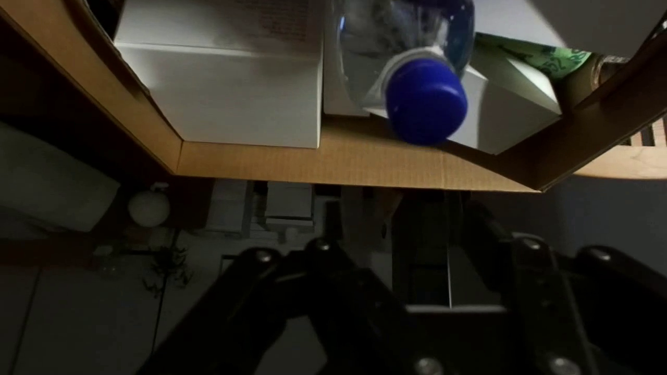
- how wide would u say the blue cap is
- about 1.1 inches
